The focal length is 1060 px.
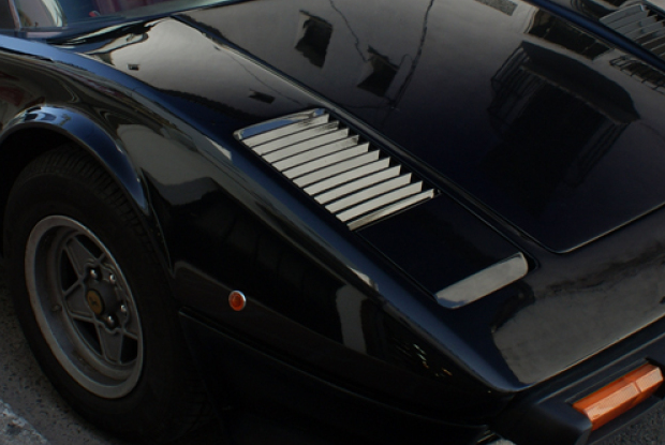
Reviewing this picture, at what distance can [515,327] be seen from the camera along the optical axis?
1.95 meters

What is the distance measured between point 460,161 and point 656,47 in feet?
3.13

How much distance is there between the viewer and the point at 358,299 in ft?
6.40

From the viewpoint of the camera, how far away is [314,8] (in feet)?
9.05

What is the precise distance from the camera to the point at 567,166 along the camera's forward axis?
7.57ft

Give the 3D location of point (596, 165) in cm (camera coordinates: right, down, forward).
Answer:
(57, -13, 233)

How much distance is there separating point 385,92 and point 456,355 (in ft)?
2.54

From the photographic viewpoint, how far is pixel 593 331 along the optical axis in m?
2.02

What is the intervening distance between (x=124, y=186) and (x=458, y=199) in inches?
27.6

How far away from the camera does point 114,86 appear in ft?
7.73

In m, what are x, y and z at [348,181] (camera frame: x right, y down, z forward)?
(0.03, -0.08, 2.14)

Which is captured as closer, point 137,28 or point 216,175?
point 216,175

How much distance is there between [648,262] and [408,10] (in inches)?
40.5

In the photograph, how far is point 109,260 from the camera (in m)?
2.39

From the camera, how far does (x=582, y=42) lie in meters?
2.80

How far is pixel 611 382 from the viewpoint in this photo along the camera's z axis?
1.97 metres

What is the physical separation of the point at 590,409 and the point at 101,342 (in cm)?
119

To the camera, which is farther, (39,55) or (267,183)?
(39,55)

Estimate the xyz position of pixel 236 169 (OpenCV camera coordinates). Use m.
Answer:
(-0.19, -0.11, 2.11)

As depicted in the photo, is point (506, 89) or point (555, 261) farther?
point (506, 89)

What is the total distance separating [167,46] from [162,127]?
0.35 m
